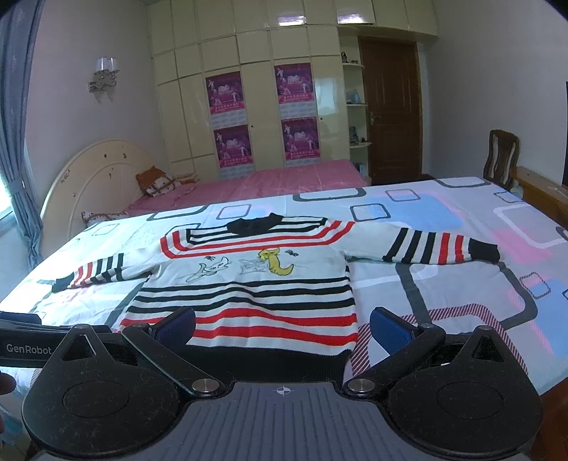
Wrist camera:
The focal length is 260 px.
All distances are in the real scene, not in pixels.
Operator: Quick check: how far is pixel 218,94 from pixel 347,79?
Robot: 1.48 m.
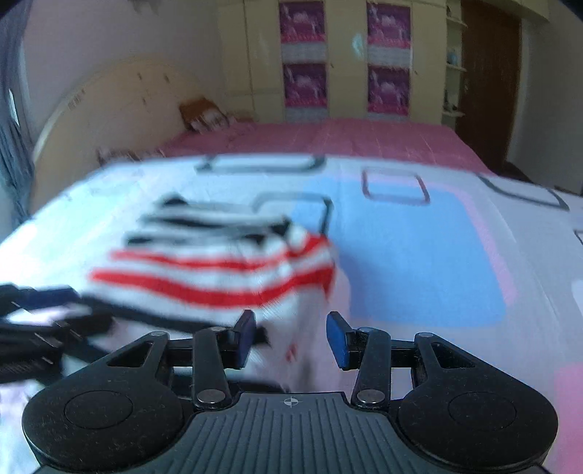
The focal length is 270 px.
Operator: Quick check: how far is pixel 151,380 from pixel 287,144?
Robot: 1.47 m.
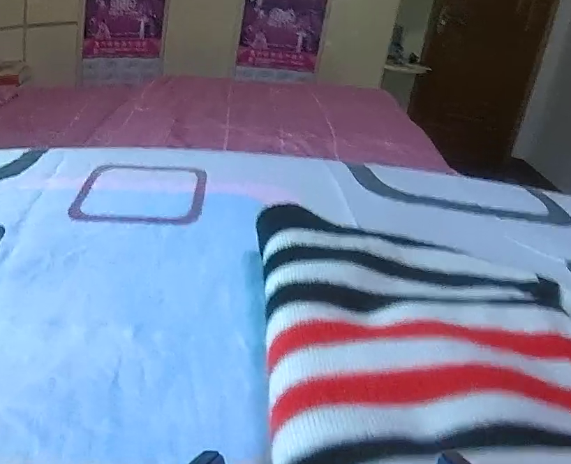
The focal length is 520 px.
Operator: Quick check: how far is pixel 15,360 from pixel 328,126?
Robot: 1.27 m.
